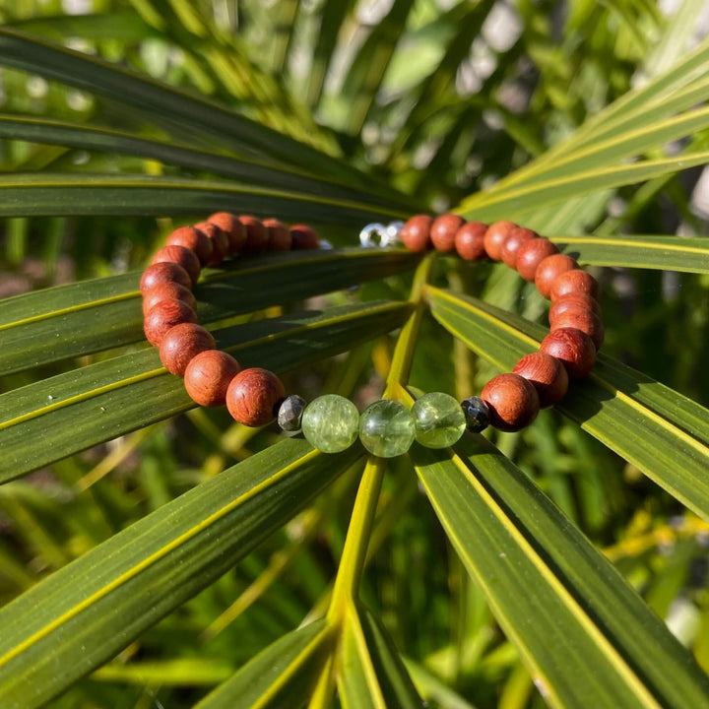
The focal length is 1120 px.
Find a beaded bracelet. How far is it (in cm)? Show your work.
Location: (380, 417)
Opposite edges: (144, 326), (601, 342)
Size in pixels = √((601 − 144)² + (342 − 326)²) = 457 px
Real size ≈ 6.6 cm
Distance = focal length × real size ÷ size in pixels = 1120 × 6.6 ÷ 457 = 16.2 cm
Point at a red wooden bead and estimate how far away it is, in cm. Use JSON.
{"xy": [510, 402], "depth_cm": 15.8}
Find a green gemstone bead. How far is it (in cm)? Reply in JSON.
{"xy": [330, 422], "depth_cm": 15.1}
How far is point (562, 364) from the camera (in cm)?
15.7
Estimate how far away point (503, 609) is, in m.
0.127
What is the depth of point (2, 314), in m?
0.159
